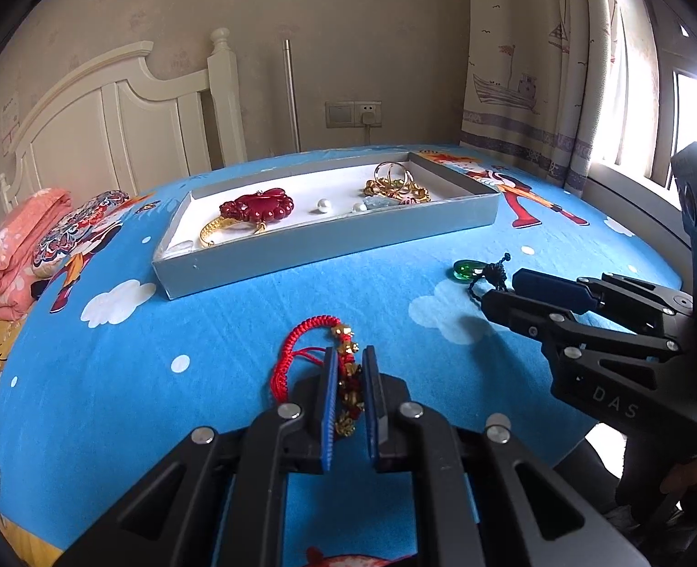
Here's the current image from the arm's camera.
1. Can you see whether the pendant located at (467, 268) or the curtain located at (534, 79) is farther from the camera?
the curtain
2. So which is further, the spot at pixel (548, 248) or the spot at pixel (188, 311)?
the spot at pixel (548, 248)
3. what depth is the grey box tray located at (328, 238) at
19.4 centimeters
